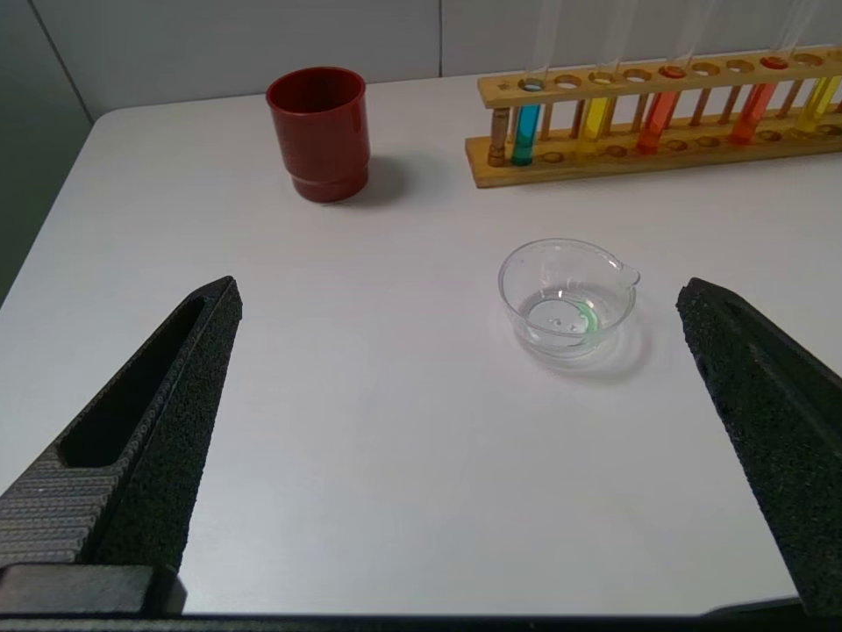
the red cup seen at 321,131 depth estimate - 45 cm.
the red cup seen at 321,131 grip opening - 7 cm.
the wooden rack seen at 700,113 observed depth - 52 cm.
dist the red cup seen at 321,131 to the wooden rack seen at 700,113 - 35 cm.
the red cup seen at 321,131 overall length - 12 cm.
